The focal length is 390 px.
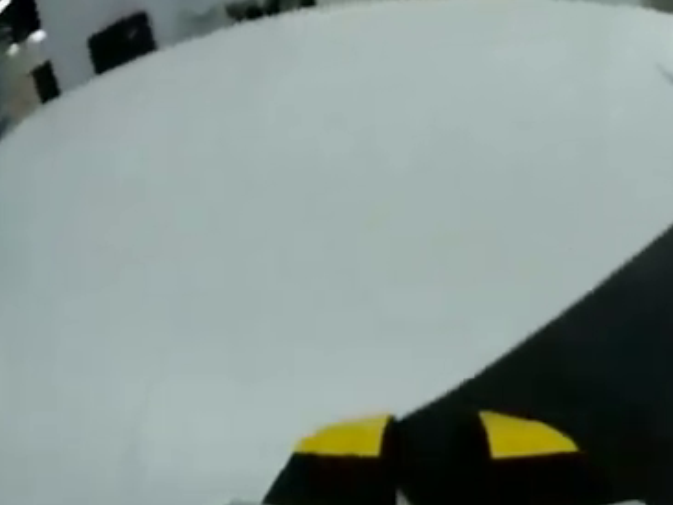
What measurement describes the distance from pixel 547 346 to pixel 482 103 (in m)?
0.22

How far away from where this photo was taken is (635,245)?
0.480 feet

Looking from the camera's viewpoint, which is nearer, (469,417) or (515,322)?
(469,417)

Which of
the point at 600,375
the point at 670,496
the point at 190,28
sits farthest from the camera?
the point at 190,28

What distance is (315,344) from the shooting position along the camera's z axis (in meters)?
0.15

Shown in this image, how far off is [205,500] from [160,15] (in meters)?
2.52

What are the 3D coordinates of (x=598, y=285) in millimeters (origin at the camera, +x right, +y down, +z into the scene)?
(108, 14, 136)

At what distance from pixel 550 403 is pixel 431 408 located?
41 millimetres

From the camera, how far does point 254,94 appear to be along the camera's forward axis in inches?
15.15

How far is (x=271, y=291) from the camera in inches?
7.02

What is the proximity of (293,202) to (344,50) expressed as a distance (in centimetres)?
31.8

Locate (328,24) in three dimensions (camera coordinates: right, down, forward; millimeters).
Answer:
(-35, -394, 604)

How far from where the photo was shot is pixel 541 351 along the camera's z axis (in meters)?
0.12

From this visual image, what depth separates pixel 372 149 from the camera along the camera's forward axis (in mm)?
249

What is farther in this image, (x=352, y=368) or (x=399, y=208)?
(x=399, y=208)

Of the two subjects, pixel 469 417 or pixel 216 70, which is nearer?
pixel 469 417

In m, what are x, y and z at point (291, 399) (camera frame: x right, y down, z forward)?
(-0.019, 0.053, 0.137)

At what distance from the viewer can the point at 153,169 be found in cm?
31.0

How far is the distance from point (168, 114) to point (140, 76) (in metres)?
0.39

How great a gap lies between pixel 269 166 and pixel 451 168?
0.400ft

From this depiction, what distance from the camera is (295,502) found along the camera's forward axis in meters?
0.07

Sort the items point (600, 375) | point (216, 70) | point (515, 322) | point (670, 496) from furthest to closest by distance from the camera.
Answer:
point (216, 70)
point (515, 322)
point (600, 375)
point (670, 496)

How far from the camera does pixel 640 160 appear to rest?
0.19 meters
